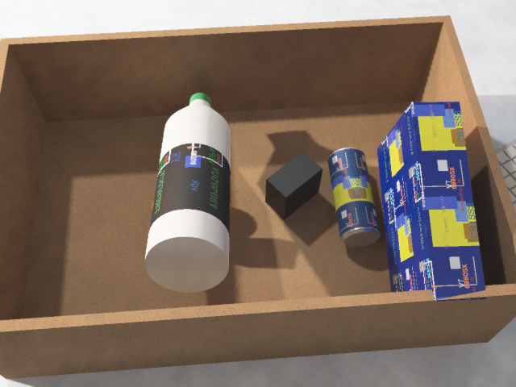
Prompt: Find the distance between the bottle @ <192, 201> and the camera. (Unit: meters)
Response: 0.658

Prompt: The box @ <430, 204> is less than 0.34 m from camera, true? Write 1 for yes and 0 for no.
Response: 0

Prompt: Given the spot at pixel <0, 24> and the can @ <353, 197>, return the one closer to the camera.
Response: can @ <353, 197>

Prompt: What is the distance between the camera and the spot at pixel <380, 76> in meters?
Response: 0.918

Prompt: Now determine: the spot at pixel <442, 327> or the spot at pixel <309, 164>, which is farther from the camera?
Response: spot at pixel <309, 164>

